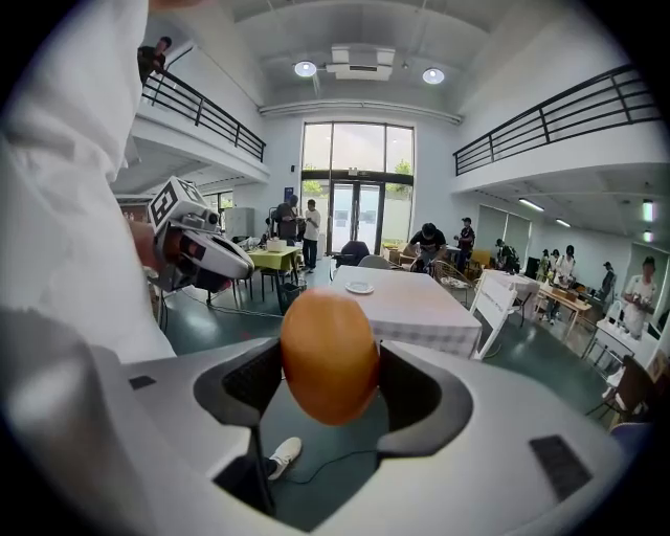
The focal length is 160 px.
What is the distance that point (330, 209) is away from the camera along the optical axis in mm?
4781

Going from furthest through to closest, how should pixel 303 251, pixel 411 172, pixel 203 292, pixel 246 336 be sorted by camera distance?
pixel 411 172 → pixel 303 251 → pixel 203 292 → pixel 246 336

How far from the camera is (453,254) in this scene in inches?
139.42

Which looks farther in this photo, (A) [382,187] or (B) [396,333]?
(A) [382,187]

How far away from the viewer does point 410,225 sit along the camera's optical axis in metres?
4.474

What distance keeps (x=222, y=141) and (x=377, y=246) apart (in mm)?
4913

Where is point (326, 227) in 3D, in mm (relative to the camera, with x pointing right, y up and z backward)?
(-228, 1214, -4947)

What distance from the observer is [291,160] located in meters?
4.276

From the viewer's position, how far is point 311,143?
4.262 m

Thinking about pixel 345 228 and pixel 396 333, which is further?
pixel 345 228

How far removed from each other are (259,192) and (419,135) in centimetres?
532.7

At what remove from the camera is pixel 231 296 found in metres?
2.174

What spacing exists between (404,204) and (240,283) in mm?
4877

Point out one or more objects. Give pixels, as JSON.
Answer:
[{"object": "orange fruit", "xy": [329, 356]}]

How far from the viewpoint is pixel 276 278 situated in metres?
1.733

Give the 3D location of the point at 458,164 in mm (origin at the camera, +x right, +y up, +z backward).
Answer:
(3779, 3064, -3580)

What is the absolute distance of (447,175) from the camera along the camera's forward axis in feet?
12.560

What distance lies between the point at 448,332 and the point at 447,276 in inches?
70.91
